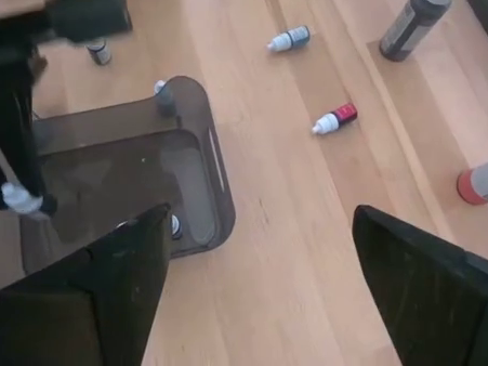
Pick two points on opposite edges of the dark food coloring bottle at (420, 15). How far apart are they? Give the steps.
Physical span ~ 3.2 cm
Edge pixels: (406, 3), (432, 25)
Apparent span = sqrt((432 - 406)**2 + (25 - 3)**2) = 34 px
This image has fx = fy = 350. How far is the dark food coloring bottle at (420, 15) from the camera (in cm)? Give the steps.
Depth = focal length * physical span / apparent span = 350 * 3.2 / 34 = 32.9 cm
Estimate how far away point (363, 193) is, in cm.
34.2
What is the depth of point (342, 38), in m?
0.396
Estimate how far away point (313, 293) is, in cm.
31.1
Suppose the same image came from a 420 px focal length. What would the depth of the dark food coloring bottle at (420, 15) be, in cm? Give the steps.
Depth = focal length * physical span / apparent span = 420 * 3.2 / 34 = 39.5 cm
